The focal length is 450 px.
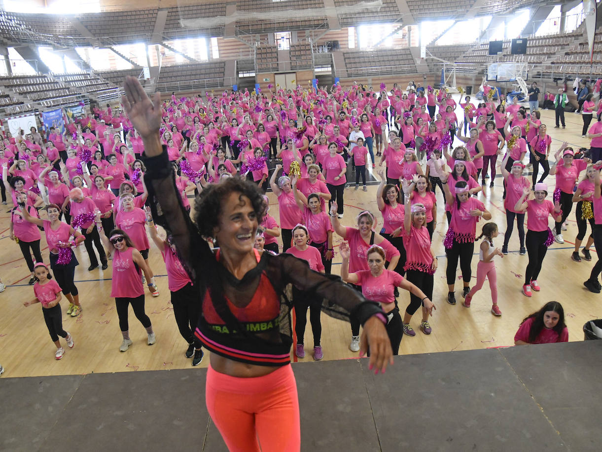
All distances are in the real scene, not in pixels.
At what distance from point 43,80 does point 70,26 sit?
1074 centimetres

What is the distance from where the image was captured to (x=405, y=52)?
32495mm

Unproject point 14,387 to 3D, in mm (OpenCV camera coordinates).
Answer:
(-2015, 1134, 3229)

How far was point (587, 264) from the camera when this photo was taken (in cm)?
638

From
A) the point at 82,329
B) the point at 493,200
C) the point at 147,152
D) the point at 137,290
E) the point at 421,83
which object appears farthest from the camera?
the point at 421,83

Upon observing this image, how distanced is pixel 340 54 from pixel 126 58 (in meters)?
15.9

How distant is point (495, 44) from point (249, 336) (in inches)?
1135

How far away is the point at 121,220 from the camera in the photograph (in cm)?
598

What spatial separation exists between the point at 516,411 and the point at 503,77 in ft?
82.9

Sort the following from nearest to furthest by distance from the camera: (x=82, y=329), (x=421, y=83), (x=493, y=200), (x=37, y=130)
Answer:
(x=82, y=329) < (x=493, y=200) < (x=37, y=130) < (x=421, y=83)

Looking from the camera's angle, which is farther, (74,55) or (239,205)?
(74,55)

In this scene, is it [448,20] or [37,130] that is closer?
[37,130]

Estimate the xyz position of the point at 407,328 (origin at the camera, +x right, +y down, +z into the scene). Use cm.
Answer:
(122, 118, 513)

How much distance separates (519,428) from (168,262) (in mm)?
3393

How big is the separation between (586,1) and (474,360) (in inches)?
744

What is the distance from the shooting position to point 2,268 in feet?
26.0

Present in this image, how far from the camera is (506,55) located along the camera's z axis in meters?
27.4

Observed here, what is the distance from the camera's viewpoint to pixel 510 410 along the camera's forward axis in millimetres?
2719

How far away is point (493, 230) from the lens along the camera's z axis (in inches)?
203

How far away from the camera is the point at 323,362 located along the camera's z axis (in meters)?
3.32

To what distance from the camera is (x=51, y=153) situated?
1168 cm

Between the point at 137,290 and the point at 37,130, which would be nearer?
the point at 137,290

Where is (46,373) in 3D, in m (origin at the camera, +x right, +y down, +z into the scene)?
(-2.71, 1.57, 4.87)
